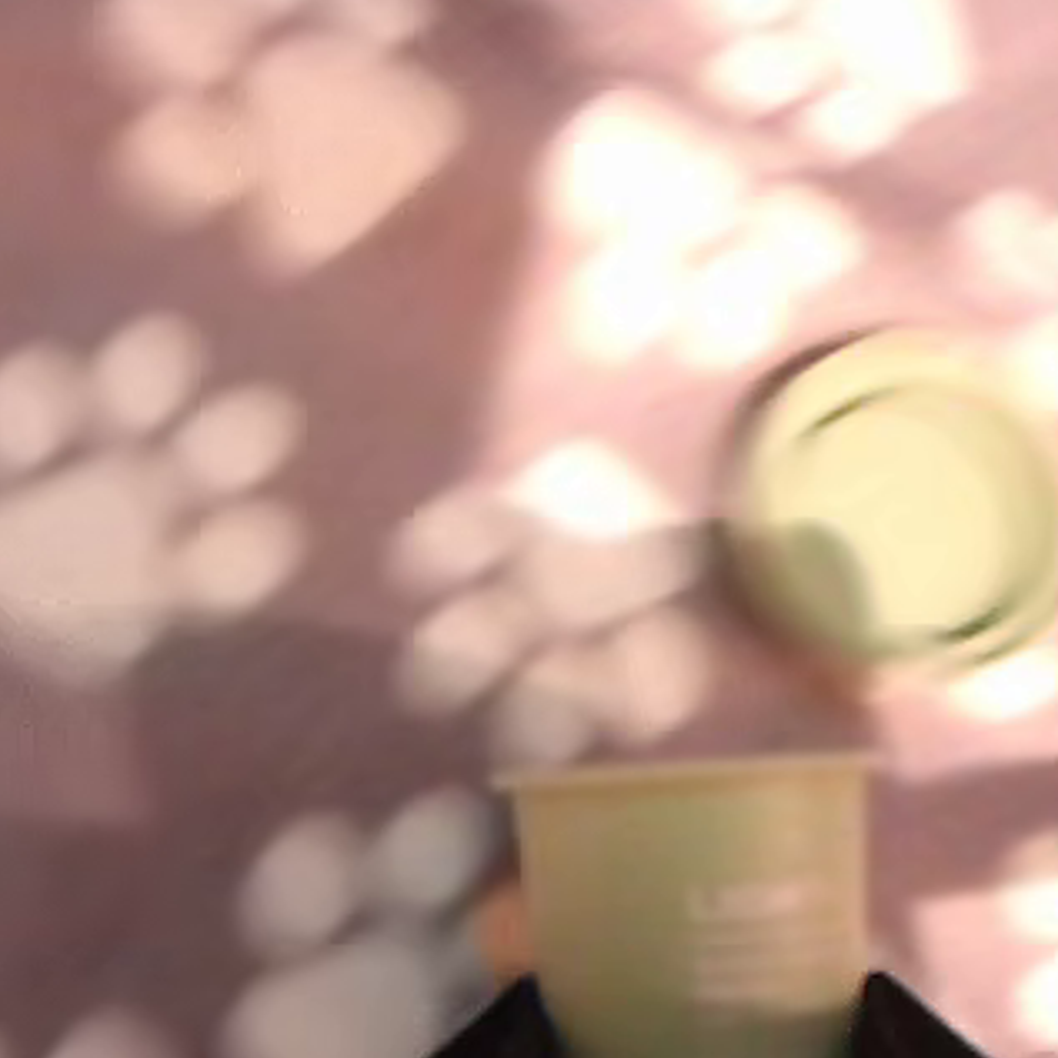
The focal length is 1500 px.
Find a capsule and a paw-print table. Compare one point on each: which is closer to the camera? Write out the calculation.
Capsule: at (699, 996), depth ≈ 11.1 cm
Paw-print table: at (61, 208), depth ≈ 14.3 cm
Compare the depths: 11.1 < 14.3
Closer to the camera: capsule
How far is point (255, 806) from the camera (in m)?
0.138
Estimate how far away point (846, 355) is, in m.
0.160
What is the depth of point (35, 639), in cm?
13.6
